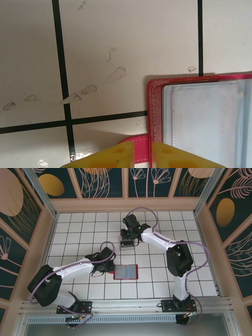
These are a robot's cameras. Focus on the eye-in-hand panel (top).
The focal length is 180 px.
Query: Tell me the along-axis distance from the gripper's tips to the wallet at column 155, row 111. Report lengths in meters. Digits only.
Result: 0.037
